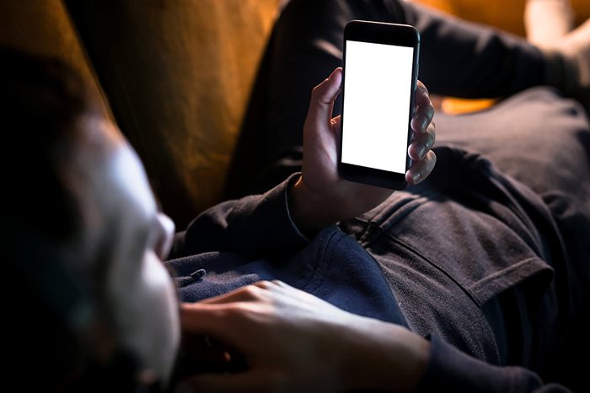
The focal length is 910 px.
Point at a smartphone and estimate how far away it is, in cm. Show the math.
Location: (378, 103)
Edges: (373, 184), (382, 24)
Apparent size = sqrt((382 - 373)^2 + (184 - 24)^2) = 160 px
Physical size: about 13.5 cm
Distance from the camera = focal length * physical size / apparent size = 910 * 13.5 / 160 = 76.8 cm
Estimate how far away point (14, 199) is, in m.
0.525
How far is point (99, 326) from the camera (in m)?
0.540
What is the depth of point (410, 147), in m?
0.765
